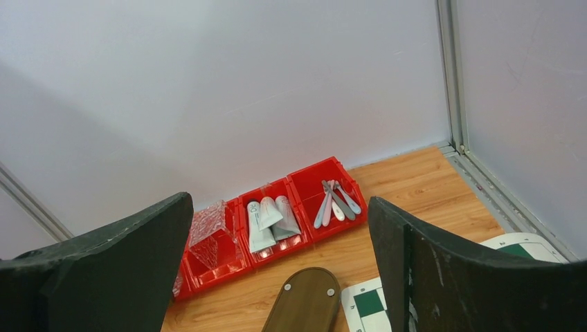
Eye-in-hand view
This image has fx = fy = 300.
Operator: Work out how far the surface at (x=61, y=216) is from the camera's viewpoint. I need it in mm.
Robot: 919 mm
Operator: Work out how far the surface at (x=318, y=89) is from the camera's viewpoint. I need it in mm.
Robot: 696 mm
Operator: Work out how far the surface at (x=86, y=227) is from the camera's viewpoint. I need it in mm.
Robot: 926 mm
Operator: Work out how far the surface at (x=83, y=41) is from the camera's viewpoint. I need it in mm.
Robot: 663 mm
